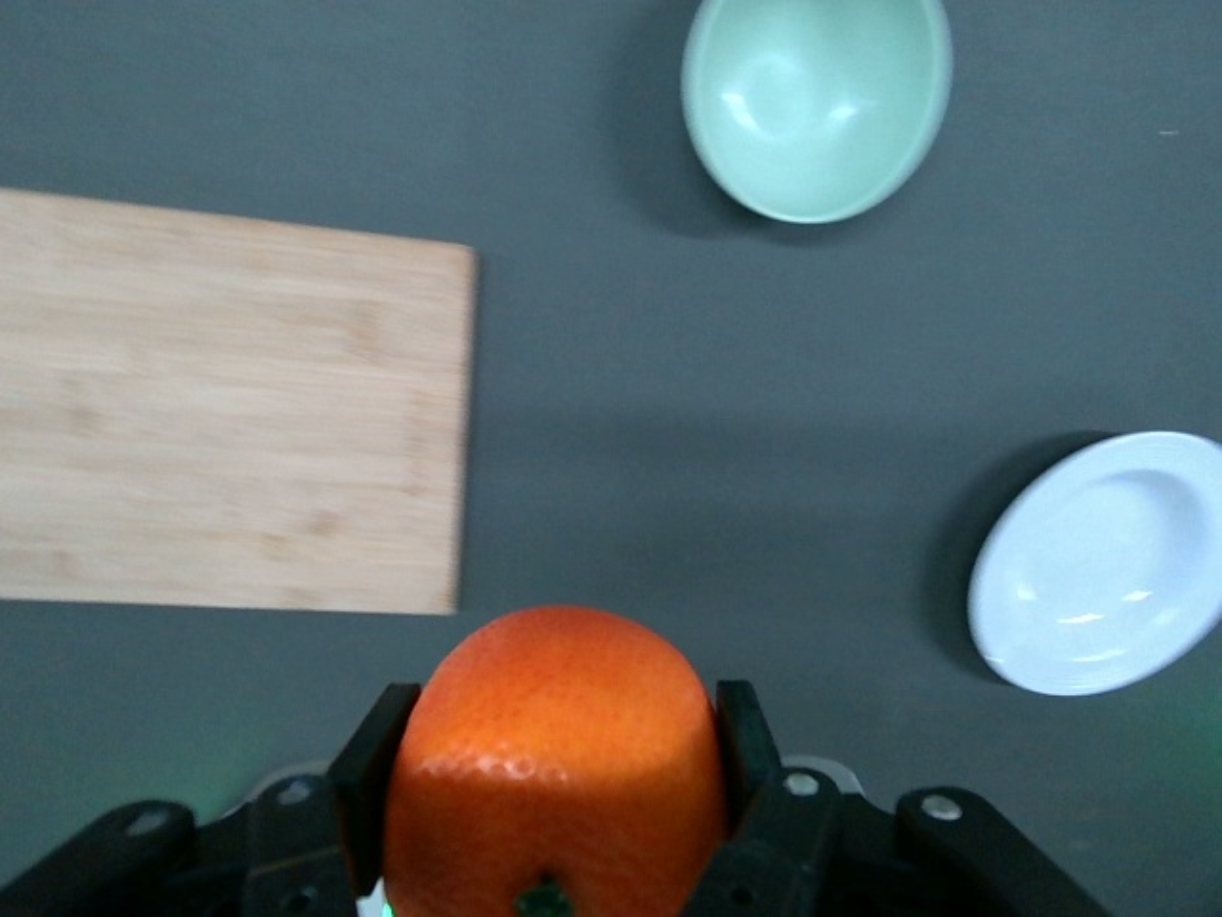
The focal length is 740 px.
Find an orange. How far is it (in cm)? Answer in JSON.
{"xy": [558, 788], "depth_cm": 11.3}
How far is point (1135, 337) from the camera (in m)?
0.507
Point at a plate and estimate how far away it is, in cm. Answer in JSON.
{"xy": [1096, 577], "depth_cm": 56.2}
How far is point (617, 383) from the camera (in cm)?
46.6
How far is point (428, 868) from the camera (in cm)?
11.4
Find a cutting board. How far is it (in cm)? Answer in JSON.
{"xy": [235, 392], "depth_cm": 42.3}
